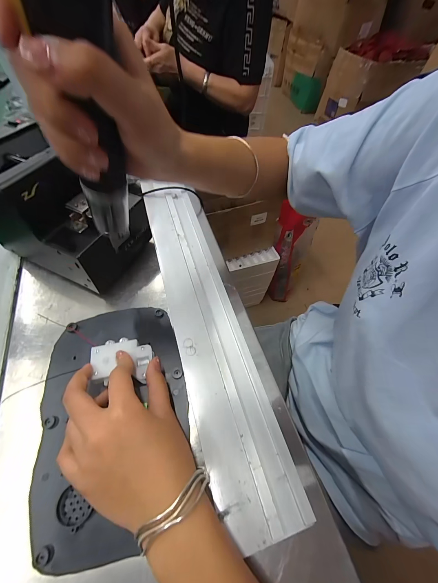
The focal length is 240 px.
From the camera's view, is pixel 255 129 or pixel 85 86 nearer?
pixel 85 86

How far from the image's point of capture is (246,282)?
1.013 m

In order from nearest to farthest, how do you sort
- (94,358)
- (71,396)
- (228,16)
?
1. (71,396)
2. (94,358)
3. (228,16)

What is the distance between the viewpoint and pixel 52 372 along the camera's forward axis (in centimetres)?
26.7

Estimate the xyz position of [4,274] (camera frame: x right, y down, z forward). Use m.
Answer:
(-0.309, -0.024, 0.346)

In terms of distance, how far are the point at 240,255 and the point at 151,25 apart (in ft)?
2.647

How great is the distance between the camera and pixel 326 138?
0.255 m

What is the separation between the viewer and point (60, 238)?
283 mm

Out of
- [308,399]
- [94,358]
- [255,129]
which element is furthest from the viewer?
[255,129]

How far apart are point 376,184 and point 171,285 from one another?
262mm

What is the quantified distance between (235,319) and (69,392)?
0.182 metres

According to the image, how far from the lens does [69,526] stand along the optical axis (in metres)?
0.199

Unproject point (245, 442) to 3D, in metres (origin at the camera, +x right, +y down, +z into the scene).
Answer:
(0.024, 0.140, 0.223)

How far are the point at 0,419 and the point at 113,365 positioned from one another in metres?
0.126

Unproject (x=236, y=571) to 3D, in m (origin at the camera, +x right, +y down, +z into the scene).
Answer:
(0.011, 0.179, 0.153)

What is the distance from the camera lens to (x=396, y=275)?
0.203m

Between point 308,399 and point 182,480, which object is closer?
point 182,480

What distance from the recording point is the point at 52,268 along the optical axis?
35.0 cm

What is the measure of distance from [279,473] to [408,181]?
0.272 m

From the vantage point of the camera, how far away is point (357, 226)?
0.272 meters

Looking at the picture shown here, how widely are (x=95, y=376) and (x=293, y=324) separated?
366mm

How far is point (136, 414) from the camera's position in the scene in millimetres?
185

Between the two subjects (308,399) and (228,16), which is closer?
(308,399)
